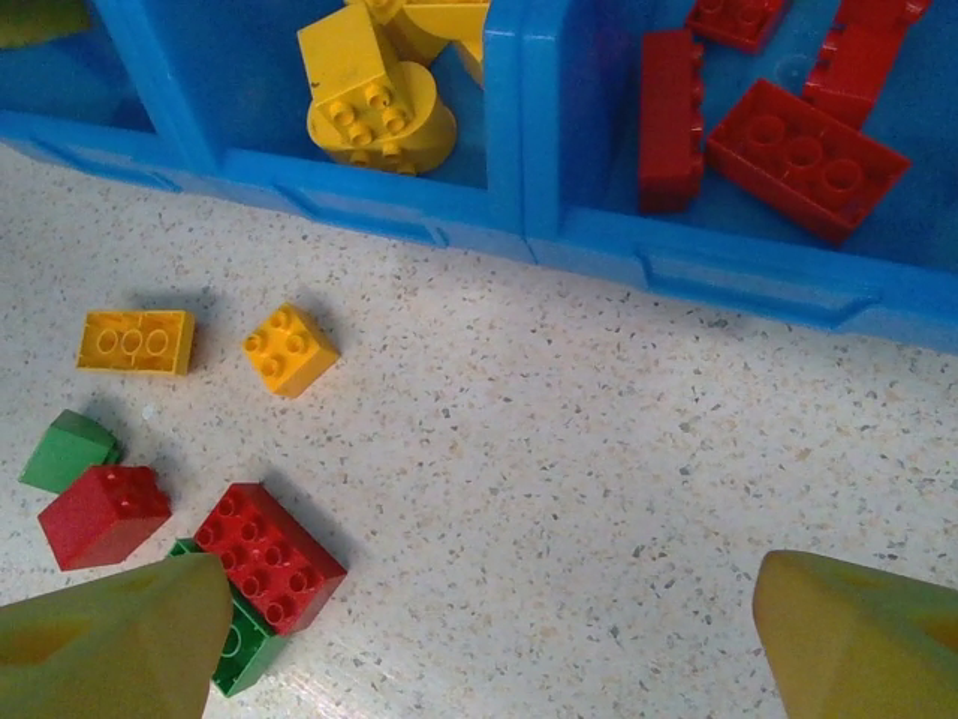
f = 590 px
Tell me the up/down offset of the green flat brick at pixel (x=240, y=650) relative to the end effector's line of sight in the wrist image.
14.3 cm down.
does the gripper need to shift left to line up with the long yellow brick at pixel (x=133, y=342)
Yes.
What's the straight-line gap from fingertip to the red flat brick at pixel (x=270, y=556)?
Roughly 18.6 cm.
How far left or right of the fingertips is the green flat brick at pixel (x=240, y=650)?
10.3 cm left.
Left of the end effector or right of it, where's the small green brick at pixel (x=68, y=448)?
Left.
Left or right of the claw is the small red brick at pixel (x=102, y=516)?
Left.
how far is the long yellow brick at pixel (x=133, y=342) in front of gripper along the direction its pointing
Roughly 20.4 cm.
I'm aiming for the small yellow brick at pixel (x=289, y=351): left or right from here?
Left.
